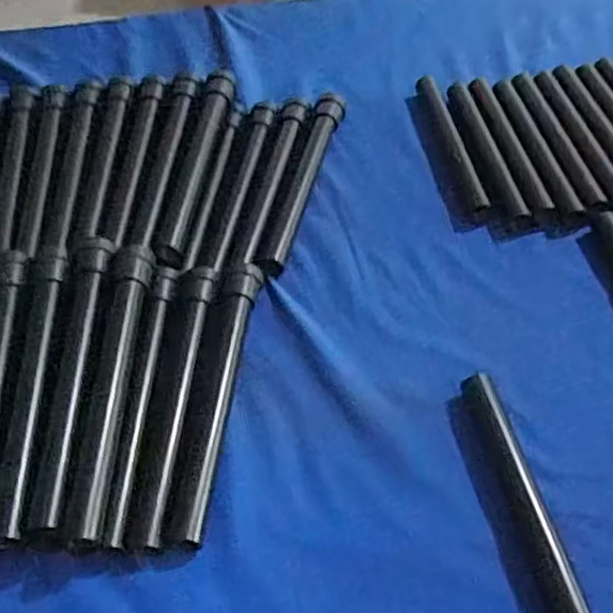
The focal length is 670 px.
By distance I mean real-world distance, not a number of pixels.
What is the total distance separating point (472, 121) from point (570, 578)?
467mm

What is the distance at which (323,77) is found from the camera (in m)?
0.816

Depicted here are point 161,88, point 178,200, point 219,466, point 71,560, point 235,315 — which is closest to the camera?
point 71,560

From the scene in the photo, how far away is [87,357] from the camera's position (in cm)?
52.2

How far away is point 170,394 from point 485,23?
632mm

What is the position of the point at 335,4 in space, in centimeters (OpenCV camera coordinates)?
(3.9, -40.8, 91.1)

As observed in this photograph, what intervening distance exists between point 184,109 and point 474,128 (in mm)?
304

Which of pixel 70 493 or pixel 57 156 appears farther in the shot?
pixel 57 156

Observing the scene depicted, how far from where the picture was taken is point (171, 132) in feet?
2.253

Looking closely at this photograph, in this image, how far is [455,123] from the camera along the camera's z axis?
2.346ft

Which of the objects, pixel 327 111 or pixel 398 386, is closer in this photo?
pixel 398 386

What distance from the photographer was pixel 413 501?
48.4cm

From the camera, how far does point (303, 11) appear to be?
909mm

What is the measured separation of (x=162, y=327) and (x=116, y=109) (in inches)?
10.89

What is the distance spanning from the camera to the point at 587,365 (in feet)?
1.792

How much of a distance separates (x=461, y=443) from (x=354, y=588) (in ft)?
0.436

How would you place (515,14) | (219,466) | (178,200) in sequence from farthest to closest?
(515,14), (178,200), (219,466)

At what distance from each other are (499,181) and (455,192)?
0.044 metres

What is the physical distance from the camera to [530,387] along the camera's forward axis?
538 mm

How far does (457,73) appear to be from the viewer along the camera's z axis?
79.7 cm

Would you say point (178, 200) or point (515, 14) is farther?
point (515, 14)

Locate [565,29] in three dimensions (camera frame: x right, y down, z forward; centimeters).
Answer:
(32.3, -34.6, 84.3)

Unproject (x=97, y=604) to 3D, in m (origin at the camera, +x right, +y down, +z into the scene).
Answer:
(-0.136, 0.195, 0.436)
